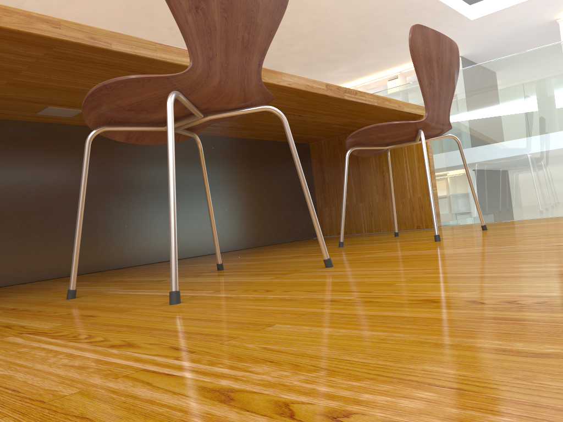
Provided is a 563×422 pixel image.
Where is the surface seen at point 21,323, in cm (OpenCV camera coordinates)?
(-39, 17, 73)

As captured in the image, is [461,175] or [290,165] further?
[290,165]

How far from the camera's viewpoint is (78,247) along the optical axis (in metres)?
1.01

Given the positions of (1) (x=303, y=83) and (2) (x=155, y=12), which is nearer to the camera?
(1) (x=303, y=83)

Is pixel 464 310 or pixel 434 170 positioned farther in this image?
pixel 434 170

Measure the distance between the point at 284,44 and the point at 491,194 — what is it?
19.3ft

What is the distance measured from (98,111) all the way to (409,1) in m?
6.40

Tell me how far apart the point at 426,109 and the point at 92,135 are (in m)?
1.07

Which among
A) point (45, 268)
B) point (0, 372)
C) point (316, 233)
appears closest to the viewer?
point (0, 372)

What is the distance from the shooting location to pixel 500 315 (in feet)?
1.48

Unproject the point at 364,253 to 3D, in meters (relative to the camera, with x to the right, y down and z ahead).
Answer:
(0.23, 0.12, 1.33)

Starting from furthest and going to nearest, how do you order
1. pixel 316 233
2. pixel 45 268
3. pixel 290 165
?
pixel 290 165, pixel 45 268, pixel 316 233

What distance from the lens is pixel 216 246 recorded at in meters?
1.29

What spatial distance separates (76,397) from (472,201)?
7.64 ft

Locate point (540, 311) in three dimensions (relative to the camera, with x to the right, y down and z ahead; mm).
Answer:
(237, 92, 447)

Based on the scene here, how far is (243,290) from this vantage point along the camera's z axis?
0.83 m

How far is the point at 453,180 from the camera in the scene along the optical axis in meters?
2.45

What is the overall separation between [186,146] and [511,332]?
1.96m

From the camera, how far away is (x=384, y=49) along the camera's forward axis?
8.00 meters

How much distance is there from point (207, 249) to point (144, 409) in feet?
6.39

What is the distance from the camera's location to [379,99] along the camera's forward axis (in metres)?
2.09

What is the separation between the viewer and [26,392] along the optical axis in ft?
1.22

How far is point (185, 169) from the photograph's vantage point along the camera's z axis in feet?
7.17
